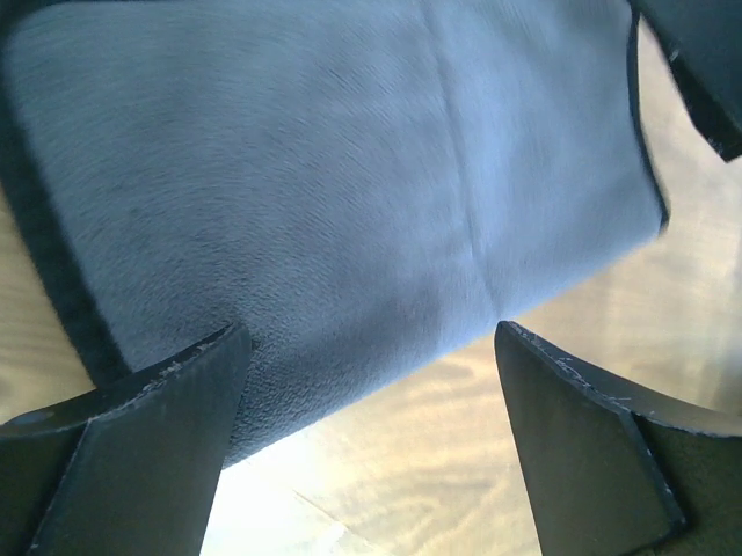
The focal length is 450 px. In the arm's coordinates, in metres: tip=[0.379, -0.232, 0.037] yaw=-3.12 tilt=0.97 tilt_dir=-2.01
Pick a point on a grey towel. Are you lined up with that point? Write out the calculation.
Grey towel: pixel (362, 180)
Going straight down, the gripper lands at: (335, 320)
Offset right in the picture ≈ 0.013 m
Offset up in the picture ≈ 0.053 m
Picture right, in the arm's axes = (cos(yaw), sin(yaw)) = (cos(-3.12), sin(-3.12)) = (-1.000, -0.022)
Picture up, in the arm's axes = (-sin(yaw), cos(yaw)) = (0.022, -1.000)
Move = offset right * picture right + offset up * picture up = 0.013 * (-1.000, -0.022) + 0.053 * (0.022, -1.000) = (-0.012, -0.053) m
New position = tip + move = (0.379, -0.232) + (-0.012, -0.053) = (0.367, -0.285) m
Distance to move = sqrt((-0.012)^2 + (-0.053)^2) = 0.054 m
Lined up (within 0.02 m)? 0.054 >= 0.02, so no
